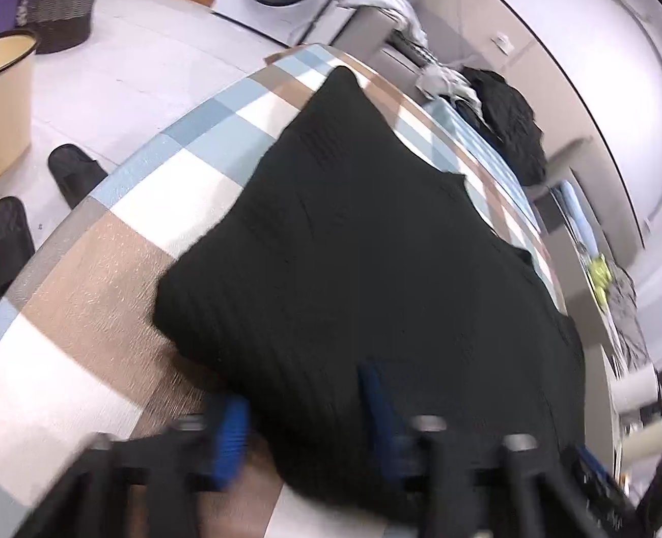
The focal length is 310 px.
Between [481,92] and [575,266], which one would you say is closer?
[575,266]

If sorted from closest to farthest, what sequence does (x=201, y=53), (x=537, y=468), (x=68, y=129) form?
(x=537, y=468) < (x=68, y=129) < (x=201, y=53)

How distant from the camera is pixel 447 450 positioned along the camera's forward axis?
0.06 m

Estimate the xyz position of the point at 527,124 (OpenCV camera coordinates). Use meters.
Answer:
(1.283, -0.937, 1.579)

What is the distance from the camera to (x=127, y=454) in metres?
0.06

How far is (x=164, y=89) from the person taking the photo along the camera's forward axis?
0.97 meters

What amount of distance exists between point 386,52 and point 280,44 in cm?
78.4

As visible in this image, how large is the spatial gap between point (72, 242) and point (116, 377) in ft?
0.21

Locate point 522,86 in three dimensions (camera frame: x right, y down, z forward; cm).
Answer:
(148.9, -139.8, 177.0)

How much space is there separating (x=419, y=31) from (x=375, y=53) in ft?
1.25

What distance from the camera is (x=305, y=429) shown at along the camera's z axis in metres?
0.10

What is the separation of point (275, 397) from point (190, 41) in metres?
1.84

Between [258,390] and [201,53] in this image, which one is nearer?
[258,390]

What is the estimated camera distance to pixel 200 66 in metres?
1.16

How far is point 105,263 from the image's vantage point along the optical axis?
11.1cm

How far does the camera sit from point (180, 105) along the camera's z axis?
0.97 m

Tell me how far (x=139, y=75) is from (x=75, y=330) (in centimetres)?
135.6

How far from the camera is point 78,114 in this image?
69.3cm

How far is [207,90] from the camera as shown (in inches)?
43.27

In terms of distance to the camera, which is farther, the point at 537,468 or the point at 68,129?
the point at 68,129

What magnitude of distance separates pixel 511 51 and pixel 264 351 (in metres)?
2.63

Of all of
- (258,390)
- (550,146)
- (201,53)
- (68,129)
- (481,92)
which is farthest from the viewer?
(550,146)

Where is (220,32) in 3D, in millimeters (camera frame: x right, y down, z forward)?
(-637, -1456, 1427)
